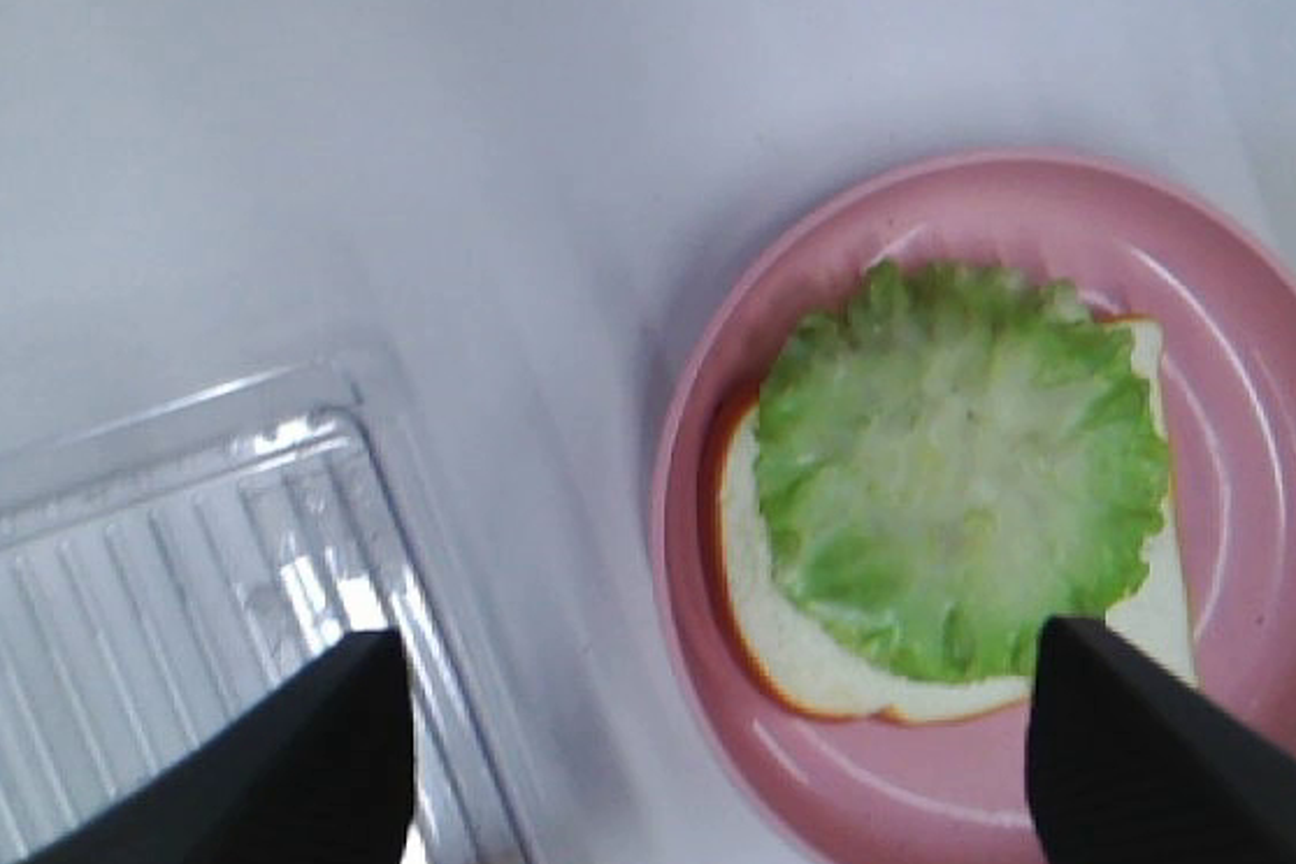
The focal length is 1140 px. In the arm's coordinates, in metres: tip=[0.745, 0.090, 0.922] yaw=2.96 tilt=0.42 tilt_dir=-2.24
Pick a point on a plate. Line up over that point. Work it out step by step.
Plate: at (916, 811)
Going straight down, the gripper lands at: (553, 522)
Offset right in the image ≈ 0.101 m
Offset up in the image ≈ -0.080 m
Image right, in the arm's axes = (cos(yaw), sin(yaw)) = (cos(2.96), sin(2.96)) = (-0.984, 0.181)
Image up, in the arm's axes = (-sin(yaw), cos(yaw)) = (-0.181, -0.984)
Move = offset right × image right + offset up × image up = 0.101 × (-0.984, 0.181) + (-0.080) × (-0.181, -0.984) = (-0.085, 0.097) m
New position = tip + move = (0.745, 0.090) + (-0.085, 0.097) = (0.660, 0.187) m
Distance to move = √((-0.085)² + 0.097²) = 0.129 m
Lined up before the move (within 0.02 m)? 0.129 ≥ 0.02, so no
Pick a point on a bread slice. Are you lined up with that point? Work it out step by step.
Bread slice: at (802, 663)
Going straight down, the gripper lands at: (553, 522)
Offset right in the image ≈ 0.062 m
Offset up in the image ≈ -0.034 m
Image right, in the arm's axes = (cos(yaw), sin(yaw)) = (cos(2.96), sin(2.96)) = (-0.984, 0.181)
Image up, in the arm's axes = (-sin(yaw), cos(yaw)) = (-0.181, -0.984)
Move = offset right × image right + offset up × image up = 0.062 × (-0.984, 0.181) + (-0.034) × (-0.181, -0.984) = (-0.055, 0.045) m
New position = tip + move = (0.745, 0.090) + (-0.055, 0.045) = (0.690, 0.135) m
Distance to move = √((-0.055)² + 0.045²) = 0.071 m
Lined up (within 0.02 m)? 0.071 ≥ 0.02, so no
